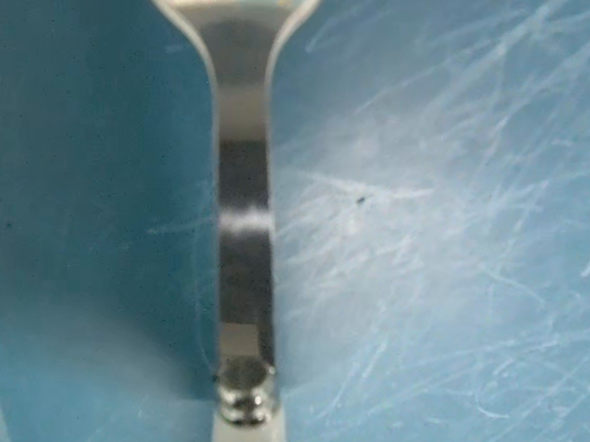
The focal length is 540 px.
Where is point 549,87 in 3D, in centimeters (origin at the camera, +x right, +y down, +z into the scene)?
(3.9, -1.9, 8.6)

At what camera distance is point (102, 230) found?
86 millimetres

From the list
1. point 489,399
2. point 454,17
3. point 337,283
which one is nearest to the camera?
point 454,17

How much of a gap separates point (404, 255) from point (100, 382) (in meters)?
0.062

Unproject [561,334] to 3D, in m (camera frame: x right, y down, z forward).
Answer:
(0.053, 0.021, 0.116)

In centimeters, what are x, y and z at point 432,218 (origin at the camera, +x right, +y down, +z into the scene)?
(2.3, -0.1, 9.5)

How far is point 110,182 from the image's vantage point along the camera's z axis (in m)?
0.082

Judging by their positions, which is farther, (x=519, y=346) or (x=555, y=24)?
(x=519, y=346)

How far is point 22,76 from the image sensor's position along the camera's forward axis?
0.234 ft

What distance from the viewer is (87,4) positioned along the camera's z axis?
68 mm

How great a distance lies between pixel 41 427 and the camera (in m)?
0.107

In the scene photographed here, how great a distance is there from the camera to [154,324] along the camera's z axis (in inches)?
3.84

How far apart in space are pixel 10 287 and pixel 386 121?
0.222 ft

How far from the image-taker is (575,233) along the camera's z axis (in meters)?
0.103

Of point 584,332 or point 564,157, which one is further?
point 584,332

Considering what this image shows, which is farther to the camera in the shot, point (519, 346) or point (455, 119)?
point (519, 346)

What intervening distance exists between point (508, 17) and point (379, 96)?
0.81 inches

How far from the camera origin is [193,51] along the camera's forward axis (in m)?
0.073

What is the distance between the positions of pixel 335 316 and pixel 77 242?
48 mm

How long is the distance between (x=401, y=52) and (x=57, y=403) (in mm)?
88

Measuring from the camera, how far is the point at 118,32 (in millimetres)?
70

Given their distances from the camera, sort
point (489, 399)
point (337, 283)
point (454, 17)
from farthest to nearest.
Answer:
1. point (489, 399)
2. point (337, 283)
3. point (454, 17)

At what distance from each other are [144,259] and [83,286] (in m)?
0.012
